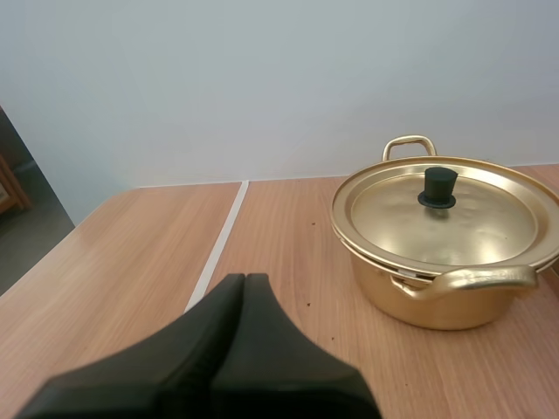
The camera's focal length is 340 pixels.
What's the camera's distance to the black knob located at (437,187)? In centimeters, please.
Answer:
approximately 25.7 centimeters
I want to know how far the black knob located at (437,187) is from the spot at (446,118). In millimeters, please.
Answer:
approximately 222 millimeters
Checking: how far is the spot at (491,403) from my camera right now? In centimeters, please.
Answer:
approximately 20.9 centimeters
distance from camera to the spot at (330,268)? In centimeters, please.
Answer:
approximately 33.2 centimeters
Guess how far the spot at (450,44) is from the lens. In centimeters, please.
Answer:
approximately 38.7 centimeters
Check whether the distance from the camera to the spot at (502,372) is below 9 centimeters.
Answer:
nope
